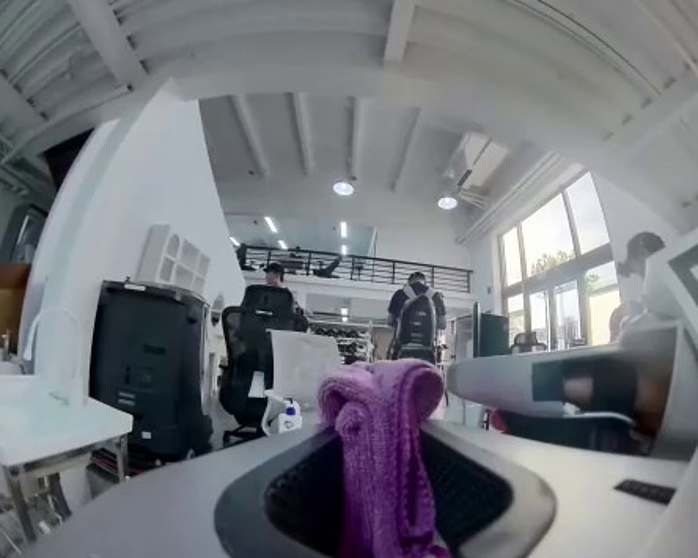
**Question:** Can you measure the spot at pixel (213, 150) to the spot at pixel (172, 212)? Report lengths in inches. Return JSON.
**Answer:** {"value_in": 158.6}

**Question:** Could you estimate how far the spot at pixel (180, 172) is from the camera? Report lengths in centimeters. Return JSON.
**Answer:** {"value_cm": 253.3}

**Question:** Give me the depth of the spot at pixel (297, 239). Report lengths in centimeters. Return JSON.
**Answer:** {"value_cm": 788.3}

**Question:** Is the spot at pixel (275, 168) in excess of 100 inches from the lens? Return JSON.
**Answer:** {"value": true}

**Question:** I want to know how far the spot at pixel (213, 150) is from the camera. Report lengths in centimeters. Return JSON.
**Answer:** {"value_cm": 539.6}

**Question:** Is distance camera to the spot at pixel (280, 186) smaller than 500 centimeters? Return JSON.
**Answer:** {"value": false}

